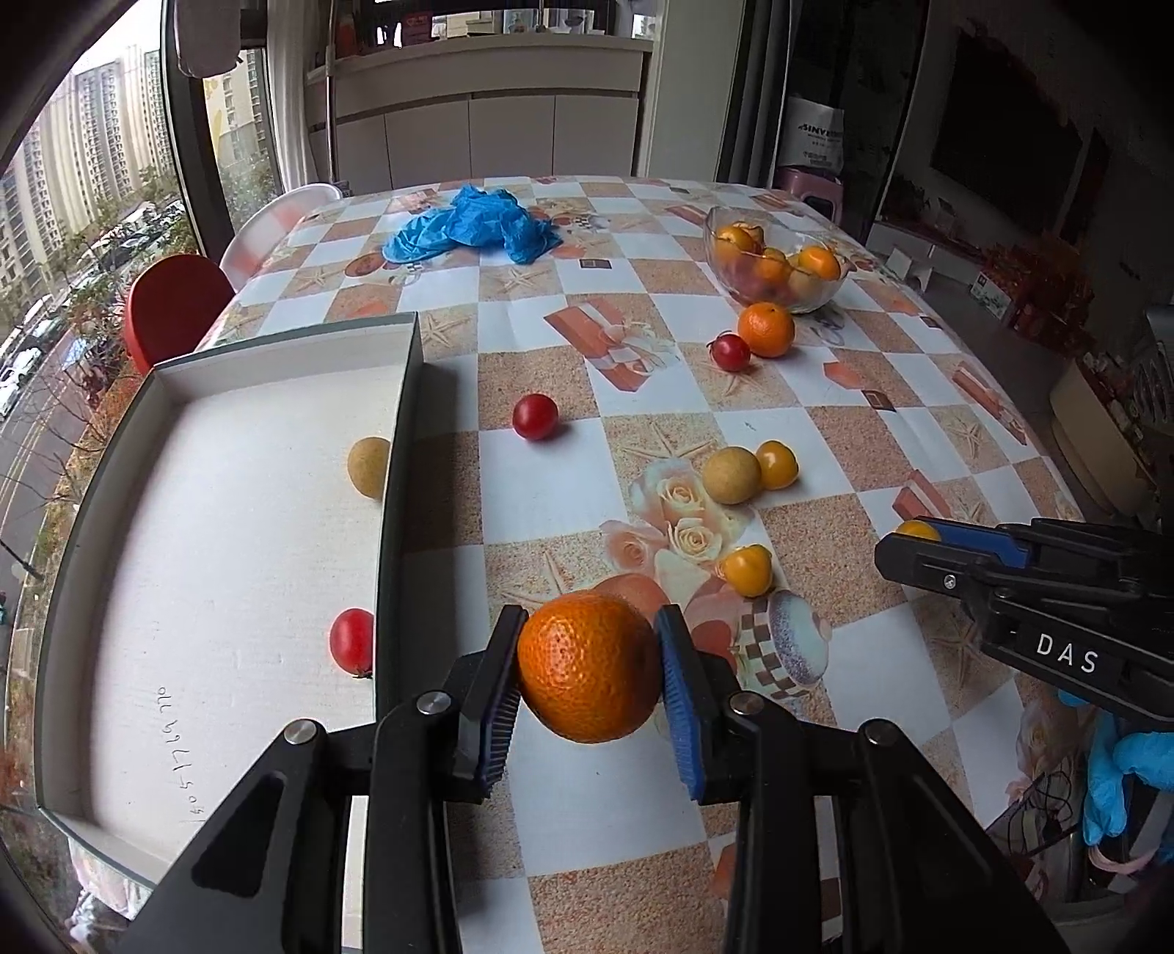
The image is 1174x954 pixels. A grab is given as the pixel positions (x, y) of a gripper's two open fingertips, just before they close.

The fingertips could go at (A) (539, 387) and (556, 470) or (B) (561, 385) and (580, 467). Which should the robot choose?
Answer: A

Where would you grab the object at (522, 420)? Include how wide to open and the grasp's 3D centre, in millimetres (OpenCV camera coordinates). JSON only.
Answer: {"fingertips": [[492, 428], [580, 424]], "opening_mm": 43, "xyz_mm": [-27, -37, 218]}

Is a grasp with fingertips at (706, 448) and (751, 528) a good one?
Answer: Yes

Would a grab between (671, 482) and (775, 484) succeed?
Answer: No

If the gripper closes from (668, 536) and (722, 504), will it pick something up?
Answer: No

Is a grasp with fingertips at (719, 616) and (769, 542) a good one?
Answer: Yes

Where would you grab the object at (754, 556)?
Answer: [[703, 546], [783, 610]]

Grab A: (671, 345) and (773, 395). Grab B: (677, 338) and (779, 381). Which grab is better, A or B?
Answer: B

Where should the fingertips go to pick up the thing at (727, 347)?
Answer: [[677, 338], [779, 382]]

